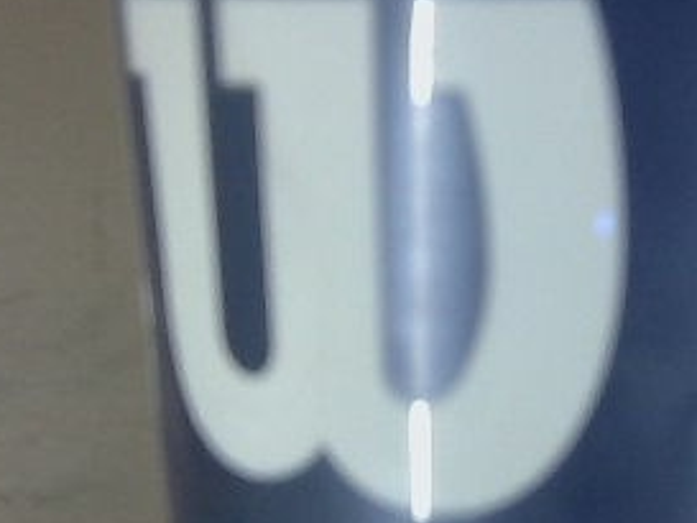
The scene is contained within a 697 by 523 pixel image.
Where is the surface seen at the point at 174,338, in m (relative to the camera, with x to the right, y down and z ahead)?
(-0.013, 0.006, 0.088)

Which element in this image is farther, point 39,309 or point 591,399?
point 39,309

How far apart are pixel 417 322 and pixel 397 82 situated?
0.01 m

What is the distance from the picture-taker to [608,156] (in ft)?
0.23

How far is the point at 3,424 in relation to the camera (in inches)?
10.34

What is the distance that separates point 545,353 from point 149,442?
0.647 ft

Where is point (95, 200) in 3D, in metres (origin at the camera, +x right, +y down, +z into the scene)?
(-0.052, -0.013, 0.250)

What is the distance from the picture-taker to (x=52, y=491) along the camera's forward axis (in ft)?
0.87

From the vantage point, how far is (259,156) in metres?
0.08

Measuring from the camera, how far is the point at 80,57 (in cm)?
24.5

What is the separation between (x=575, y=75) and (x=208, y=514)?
45 mm

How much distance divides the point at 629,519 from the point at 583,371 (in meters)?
0.01

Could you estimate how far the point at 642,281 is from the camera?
0.233 ft

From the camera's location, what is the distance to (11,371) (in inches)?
10.23

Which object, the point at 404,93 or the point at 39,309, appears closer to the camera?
the point at 404,93

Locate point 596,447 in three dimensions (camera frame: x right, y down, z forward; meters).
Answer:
(0.016, 0.012, 0.074)

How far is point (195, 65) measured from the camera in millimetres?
79

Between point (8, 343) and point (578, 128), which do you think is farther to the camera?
point (8, 343)

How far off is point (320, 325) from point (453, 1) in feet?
0.07

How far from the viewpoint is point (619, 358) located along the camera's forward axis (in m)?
0.07
